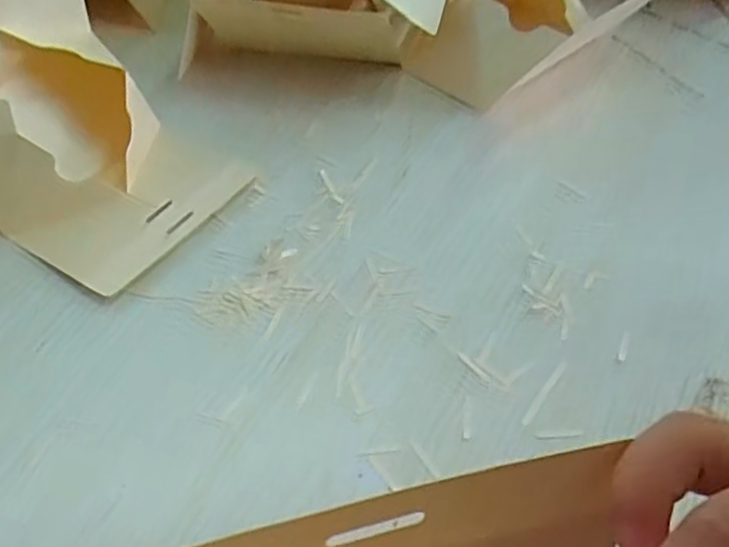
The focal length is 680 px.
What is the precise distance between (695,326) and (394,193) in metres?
0.175

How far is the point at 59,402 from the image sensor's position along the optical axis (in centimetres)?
31.2

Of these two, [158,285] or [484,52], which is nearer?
[158,285]

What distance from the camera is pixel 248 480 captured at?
0.953ft

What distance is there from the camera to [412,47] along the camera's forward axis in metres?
0.455

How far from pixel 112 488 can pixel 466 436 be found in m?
0.159

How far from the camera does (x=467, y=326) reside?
347mm

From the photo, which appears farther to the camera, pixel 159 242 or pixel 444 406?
pixel 159 242

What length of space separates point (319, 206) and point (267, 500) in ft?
0.593

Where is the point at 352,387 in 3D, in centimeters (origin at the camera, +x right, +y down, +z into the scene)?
(-0.6, 5.4, 32.3)

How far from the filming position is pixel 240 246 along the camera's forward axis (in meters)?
0.384

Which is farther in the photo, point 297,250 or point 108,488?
point 297,250

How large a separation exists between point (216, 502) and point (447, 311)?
149 mm

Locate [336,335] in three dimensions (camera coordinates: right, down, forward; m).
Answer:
(-0.015, 0.032, 0.345)

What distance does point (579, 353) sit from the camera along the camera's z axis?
1.117 feet

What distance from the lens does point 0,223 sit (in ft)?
1.260

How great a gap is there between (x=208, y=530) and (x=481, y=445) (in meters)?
0.124

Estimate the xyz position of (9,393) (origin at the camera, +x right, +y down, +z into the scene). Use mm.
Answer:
(-171, 57, 314)

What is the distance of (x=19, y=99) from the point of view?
40.0cm

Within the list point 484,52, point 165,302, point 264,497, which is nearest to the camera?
point 264,497

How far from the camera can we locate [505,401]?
321 millimetres

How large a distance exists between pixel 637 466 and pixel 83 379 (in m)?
0.261

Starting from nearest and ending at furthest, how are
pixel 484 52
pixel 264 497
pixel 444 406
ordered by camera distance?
1. pixel 264 497
2. pixel 444 406
3. pixel 484 52
